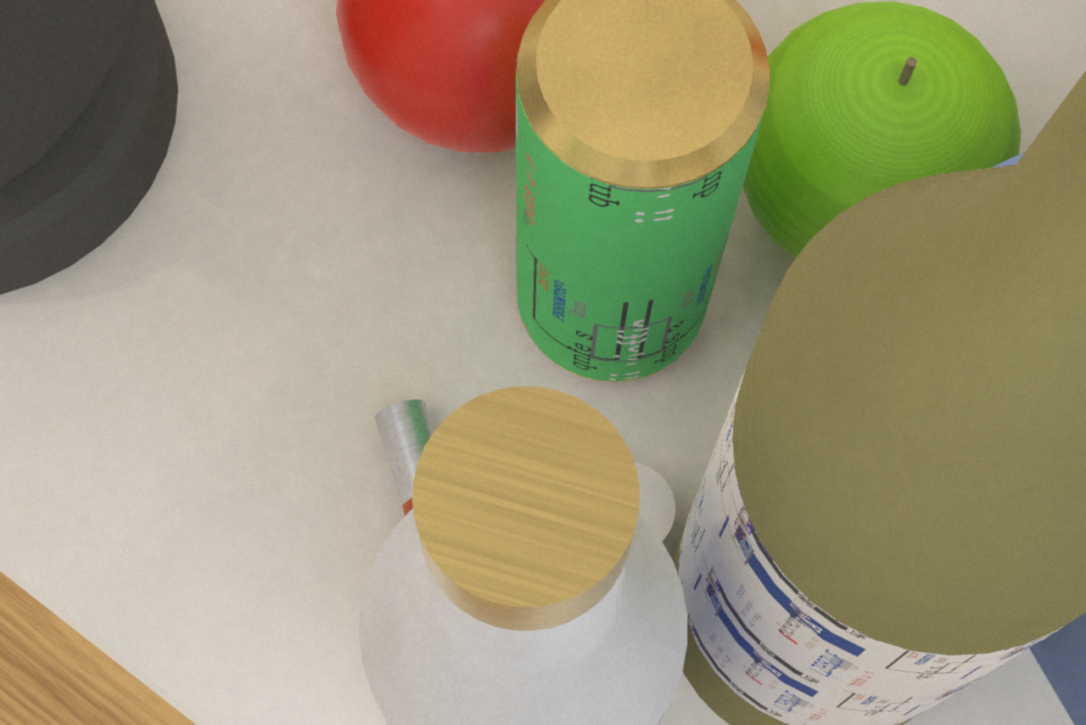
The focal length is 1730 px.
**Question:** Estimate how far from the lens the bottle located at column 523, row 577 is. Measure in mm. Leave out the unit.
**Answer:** 224

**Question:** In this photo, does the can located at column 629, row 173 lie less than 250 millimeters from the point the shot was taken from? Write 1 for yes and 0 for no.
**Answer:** 0

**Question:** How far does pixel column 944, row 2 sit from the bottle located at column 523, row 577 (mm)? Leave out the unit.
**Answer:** 345

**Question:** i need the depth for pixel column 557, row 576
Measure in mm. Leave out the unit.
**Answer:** 224

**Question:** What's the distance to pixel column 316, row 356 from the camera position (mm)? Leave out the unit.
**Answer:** 478

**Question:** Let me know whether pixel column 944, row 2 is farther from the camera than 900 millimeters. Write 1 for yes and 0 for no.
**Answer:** 0

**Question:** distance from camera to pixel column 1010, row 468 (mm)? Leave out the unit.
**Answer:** 244

